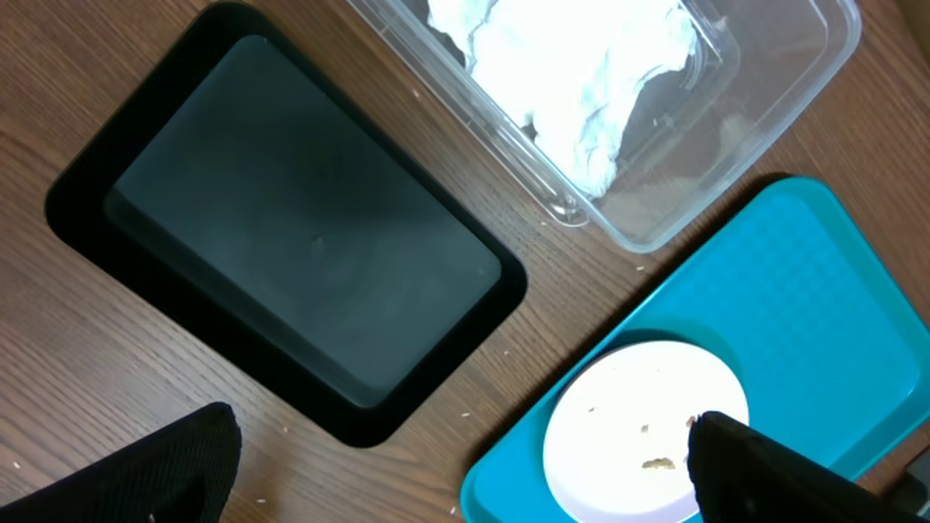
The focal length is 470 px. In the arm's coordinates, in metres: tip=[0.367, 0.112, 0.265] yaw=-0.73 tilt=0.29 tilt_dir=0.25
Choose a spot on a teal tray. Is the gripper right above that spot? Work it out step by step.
Teal tray: at (782, 297)
Where the gripper would land: (407, 234)
Error right in the picture ≈ 0.329 m
Error up in the picture ≈ -0.060 m
Picture right, in the arm's axes = (cos(yaw), sin(yaw)) = (cos(-0.73), sin(-0.73)) = (0.745, -0.667)
Picture up, in the arm's axes = (-sin(yaw), cos(yaw)) = (0.667, 0.745)
Move = error right * picture right + error up * picture up = 0.329 * (0.745, -0.667) + (-0.060) * (0.667, 0.745) = (0.205, -0.264) m
Target = tip + move = (0.367, 0.112) + (0.205, -0.264) = (0.572, -0.152) m
Distance to move = sqrt(0.205^2 + (-0.264)^2) = 0.334 m
Lined up (within 0.02 m)? 0.334 >= 0.02, so no
